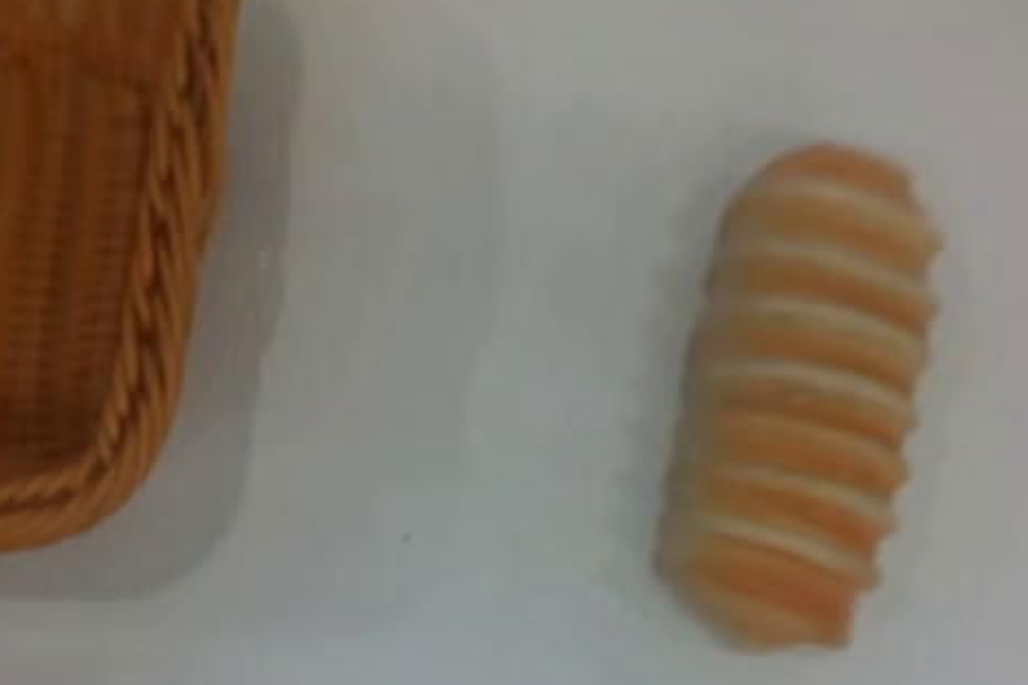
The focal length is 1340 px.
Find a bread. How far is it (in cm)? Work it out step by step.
Pixel: (806, 457)
Edges: (756, 648), (843, 149)
Size in pixels = √((843 − 756)² + (648 − 149)²) = 507 px
Real size ≈ 14.4 cm
Distance = focal length × real size ÷ size in pixels = 1340 × 14.4 ÷ 507 = 38.1 cm
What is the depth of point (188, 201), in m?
0.31
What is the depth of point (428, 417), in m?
0.39
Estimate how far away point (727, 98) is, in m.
0.42
